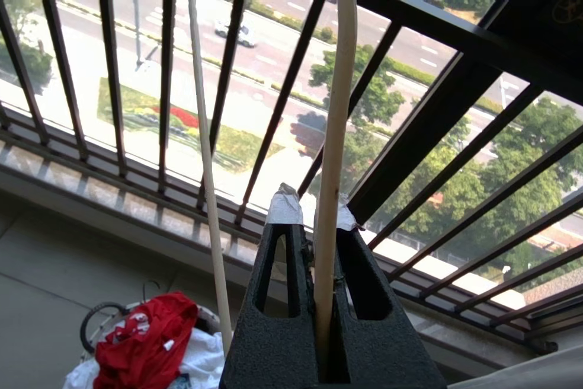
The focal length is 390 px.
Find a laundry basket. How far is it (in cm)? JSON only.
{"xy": [208, 322], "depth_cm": 102.7}
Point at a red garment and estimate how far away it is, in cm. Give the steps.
Pixel: (134, 359)
Endpoints: (122, 328), (173, 380)
Span in pixels = sqrt((173 - 122)**2 + (380 - 328)**2) = 73 px
Actual span ~ 16.2 cm
Depth = focal length * actual span / span in pixels = 390 * 16.2 / 73 = 86.5 cm
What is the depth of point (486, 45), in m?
0.541
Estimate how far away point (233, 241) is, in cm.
119.1
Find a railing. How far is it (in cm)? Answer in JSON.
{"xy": [453, 289], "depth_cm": 122.0}
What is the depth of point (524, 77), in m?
0.561
